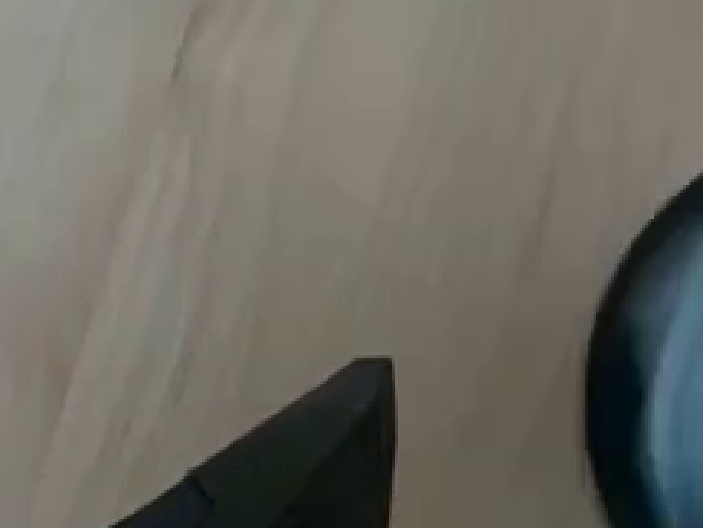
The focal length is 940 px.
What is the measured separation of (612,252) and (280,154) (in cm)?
5.7

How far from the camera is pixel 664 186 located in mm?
140

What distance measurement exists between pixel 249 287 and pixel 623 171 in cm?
6.3

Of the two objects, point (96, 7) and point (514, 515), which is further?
point (96, 7)

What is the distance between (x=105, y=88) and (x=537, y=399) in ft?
0.30

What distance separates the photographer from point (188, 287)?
159mm

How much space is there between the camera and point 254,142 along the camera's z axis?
16.0 cm

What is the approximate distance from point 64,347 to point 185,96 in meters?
0.05

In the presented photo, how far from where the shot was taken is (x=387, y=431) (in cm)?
9.8

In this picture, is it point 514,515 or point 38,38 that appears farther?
point 38,38

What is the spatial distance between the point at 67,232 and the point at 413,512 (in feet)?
0.25

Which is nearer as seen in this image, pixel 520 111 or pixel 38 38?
pixel 520 111

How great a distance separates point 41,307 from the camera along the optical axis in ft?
0.54

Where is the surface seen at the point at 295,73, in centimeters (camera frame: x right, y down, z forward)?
(-0.9, -3.2, 16.0)

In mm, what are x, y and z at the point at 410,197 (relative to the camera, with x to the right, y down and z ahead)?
(10, -11, 151)

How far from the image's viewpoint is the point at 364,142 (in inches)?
6.09

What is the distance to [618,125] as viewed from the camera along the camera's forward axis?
0.471ft

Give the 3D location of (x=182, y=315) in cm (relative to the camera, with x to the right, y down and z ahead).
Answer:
(-2.7, 0.8, 15.9)

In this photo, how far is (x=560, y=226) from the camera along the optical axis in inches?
5.66

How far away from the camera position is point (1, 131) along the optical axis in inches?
6.82

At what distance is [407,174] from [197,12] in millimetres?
48
